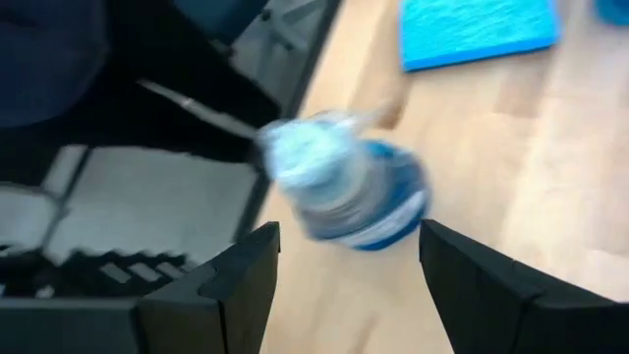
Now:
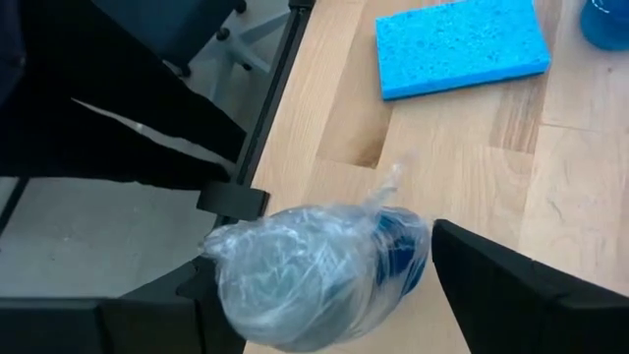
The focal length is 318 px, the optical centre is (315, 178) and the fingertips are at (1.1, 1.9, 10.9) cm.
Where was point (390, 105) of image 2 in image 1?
[411, 76]
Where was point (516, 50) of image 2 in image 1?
[528, 25]
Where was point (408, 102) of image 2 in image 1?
[427, 74]
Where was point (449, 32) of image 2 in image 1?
[467, 10]
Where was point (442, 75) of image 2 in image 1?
[460, 47]
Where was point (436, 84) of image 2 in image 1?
[454, 56]
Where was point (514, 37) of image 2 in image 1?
[527, 14]
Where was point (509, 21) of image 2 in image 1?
out of view
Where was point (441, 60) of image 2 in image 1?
[459, 34]
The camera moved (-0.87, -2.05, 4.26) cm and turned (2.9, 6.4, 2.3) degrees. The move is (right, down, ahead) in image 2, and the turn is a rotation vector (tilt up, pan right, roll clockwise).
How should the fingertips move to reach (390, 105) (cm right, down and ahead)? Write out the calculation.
Match in image 1: (411, 76)
Lens distortion: small
With the camera's turn undone = (411, 76) rotated by (-2.9, -6.4, -2.3) degrees = (369, 93)
Disparity in x = 369 - 390 = -21 px
Pixels from centre = 369 - 315 = 54 px
Depth = (focal length · move right - pixels from centre · move ahead) / disparity = (318 · (-0.87) - 54 · 4.26) / (-21) = (-276.66 - 230.04) / (-21) = -506.7 / (-21) = 24.1 cm
Right of the camera = (x - centre x) · depth / focal length = (390 - 315) · 24.1 / 318 = 5.7 cm
Down from the camera = (y - centre y) · depth / focal length = (105 - 178) · 24.1 / 318 = -5.5 cm
From the fingertips = (right, down, depth) - fingertips = (5.7, -5.5, 24.1) - (1.1, 1.9, 10.9) = (4.6, -7.4, 13.2) cm
Would closing now pinch that exact spot? no
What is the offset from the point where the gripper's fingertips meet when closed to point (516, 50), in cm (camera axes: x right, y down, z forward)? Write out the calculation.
Match in image 1: (528, 25)
Lens distortion: small
With the camera's turn undone = (528, 25) rotated by (-2.9, -6.4, -2.3) degrees = (471, 46)
Disparity in x = 471 - 516 = -45 px
Pixels from centre = 471 - 315 = 156 px
Depth = (focal length · move right - pixels from centre · move ahead) / disparity = (318 · (-0.87) - 156 · 4.26) / (-45) = (-276.66 - 664.56) / (-45) = -941.22 / (-45) = 20.9 cm
Right of the camera = (x - centre x) · depth / focal length = (516 - 315) · 20.9 / 318 = 13.2 cm
Down from the camera = (y - centre y) · depth / focal length = (50 - 178) · 20.9 / 318 = -8.4 cm
From the fingertips = (right, down, depth) - fingertips = (13.2, -8.4, 20.9) - (1.1, 1.9, 10.9) = (12.1, -10.3, 10.0) cm
Would closing now pinch that exact spot? no
